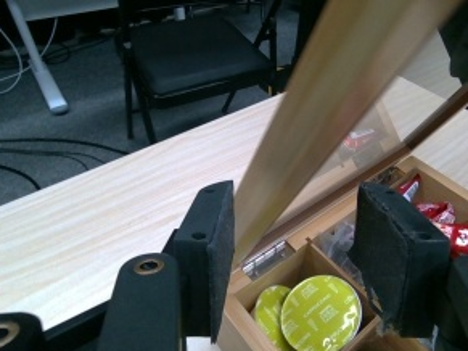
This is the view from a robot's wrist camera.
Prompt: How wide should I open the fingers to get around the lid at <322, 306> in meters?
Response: approx. 0.052m

